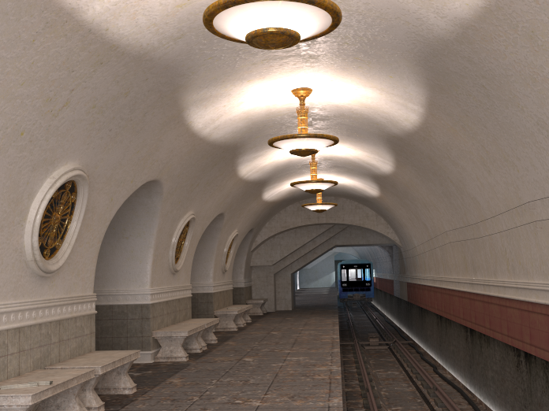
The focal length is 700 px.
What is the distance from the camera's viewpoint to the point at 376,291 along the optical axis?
4514 cm

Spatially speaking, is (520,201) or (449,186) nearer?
(520,201)

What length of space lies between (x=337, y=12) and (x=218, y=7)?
83 cm

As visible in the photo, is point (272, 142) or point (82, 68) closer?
point (82, 68)

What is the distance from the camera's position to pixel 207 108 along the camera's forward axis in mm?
9452

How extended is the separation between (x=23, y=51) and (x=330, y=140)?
5.07 metres

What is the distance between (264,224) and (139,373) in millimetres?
13791

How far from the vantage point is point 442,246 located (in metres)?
15.4

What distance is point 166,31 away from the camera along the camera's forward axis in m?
6.65

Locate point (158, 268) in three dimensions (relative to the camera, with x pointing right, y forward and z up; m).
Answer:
(-2.02, 12.27, -1.11)

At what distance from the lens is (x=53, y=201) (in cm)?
728

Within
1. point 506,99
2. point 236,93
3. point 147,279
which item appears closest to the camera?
point 506,99

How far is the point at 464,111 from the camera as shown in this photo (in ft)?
26.8

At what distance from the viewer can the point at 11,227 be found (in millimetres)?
6599

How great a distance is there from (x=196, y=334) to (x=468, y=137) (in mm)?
6504

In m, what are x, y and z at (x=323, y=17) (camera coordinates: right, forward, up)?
(0.34, 4.94, 1.33)

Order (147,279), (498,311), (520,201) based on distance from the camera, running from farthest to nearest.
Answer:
(147,279) → (498,311) → (520,201)

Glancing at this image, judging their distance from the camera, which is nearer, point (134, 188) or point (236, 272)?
point (134, 188)

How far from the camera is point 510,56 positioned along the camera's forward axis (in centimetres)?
606

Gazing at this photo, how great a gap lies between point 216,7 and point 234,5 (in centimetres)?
14

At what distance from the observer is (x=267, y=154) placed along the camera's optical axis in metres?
14.2

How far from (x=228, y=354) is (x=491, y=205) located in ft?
17.6

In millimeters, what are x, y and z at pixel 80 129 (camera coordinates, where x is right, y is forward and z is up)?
(-1957, 7118, 769)
